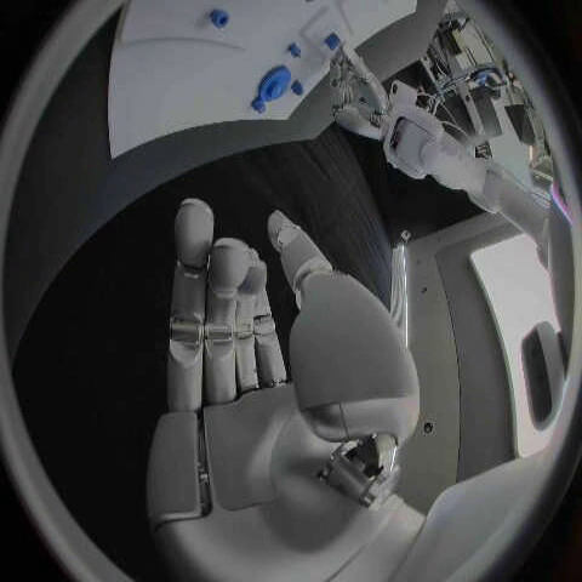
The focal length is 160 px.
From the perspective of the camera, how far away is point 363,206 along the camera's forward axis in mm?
2024

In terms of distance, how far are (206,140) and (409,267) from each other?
3.335 m

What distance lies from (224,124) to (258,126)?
0.113 meters

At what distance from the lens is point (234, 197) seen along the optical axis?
0.731 m

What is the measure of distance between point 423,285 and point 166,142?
314.1 cm

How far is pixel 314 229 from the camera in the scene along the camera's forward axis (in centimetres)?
116.3

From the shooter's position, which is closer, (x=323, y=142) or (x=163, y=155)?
(x=163, y=155)

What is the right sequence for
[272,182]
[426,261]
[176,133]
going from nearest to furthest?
1. [176,133]
2. [272,182]
3. [426,261]

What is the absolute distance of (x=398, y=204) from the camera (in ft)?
8.287

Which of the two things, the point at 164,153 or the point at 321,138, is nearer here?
the point at 164,153

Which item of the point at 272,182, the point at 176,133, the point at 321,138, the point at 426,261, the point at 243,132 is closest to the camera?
the point at 176,133

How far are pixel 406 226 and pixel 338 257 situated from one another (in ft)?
8.200

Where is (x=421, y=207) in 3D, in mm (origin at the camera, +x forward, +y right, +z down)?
(2359, 2610, -1279)

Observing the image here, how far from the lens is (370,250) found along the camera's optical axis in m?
2.016

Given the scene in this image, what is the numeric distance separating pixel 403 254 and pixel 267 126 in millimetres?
3336

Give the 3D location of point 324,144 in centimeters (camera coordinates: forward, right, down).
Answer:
(145.4, 40.6, -124.5)

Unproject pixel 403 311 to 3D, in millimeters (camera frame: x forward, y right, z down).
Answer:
(2227, 1882, 265)

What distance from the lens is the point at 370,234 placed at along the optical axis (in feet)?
6.906

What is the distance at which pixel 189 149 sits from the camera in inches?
7.94

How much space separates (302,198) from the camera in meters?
1.096

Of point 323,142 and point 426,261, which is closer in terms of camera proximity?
point 323,142

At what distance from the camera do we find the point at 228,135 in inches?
9.73

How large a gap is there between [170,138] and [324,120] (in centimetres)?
61.9
